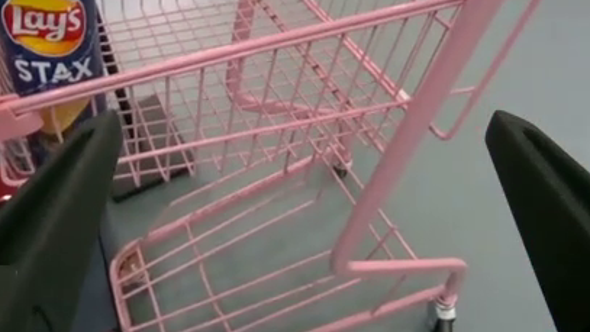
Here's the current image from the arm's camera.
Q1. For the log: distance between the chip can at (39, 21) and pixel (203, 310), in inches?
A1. 29.1in.

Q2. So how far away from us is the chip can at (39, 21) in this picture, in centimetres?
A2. 28.3cm.

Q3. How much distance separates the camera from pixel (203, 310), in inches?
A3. 36.3in.

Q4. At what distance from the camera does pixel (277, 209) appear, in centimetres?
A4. 107.9cm.

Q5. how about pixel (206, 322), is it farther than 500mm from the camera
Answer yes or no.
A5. Yes.

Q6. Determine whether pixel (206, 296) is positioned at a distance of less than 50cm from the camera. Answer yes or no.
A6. No.

